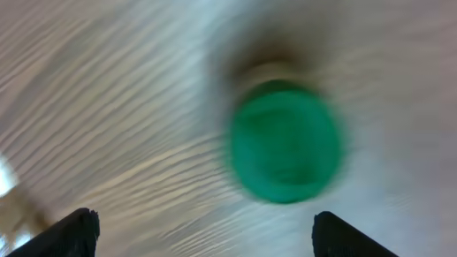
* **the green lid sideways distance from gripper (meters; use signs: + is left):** -0.041
